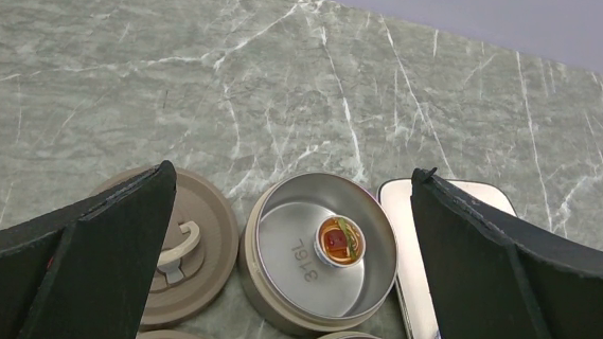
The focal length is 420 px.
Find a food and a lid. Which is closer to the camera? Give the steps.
Food: at (341, 239), depth ≈ 32.7 cm
Lid: at (197, 256), depth ≈ 29.5 cm
Compare the depths: 29.5 < 32.7
Closer to the camera: lid
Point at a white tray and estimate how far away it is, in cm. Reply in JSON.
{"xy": [395, 192], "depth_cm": 37.1}
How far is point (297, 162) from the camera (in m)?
0.390
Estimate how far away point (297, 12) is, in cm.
51.6
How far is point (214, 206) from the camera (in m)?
0.324
